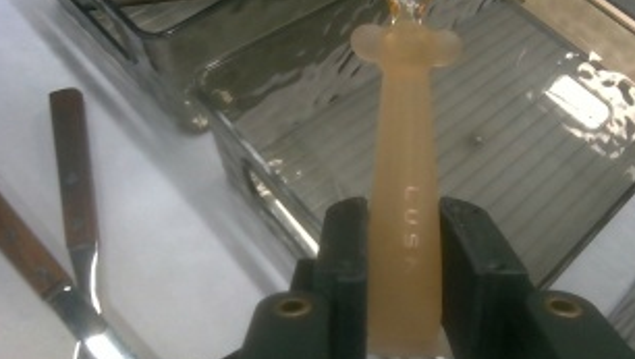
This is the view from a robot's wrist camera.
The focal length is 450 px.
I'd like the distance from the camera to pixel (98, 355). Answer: 8.1 inches
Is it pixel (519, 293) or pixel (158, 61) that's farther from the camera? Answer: Pixel (158, 61)
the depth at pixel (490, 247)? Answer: 2.9 inches
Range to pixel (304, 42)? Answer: 8.6 inches
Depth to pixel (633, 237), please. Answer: 9.4 inches
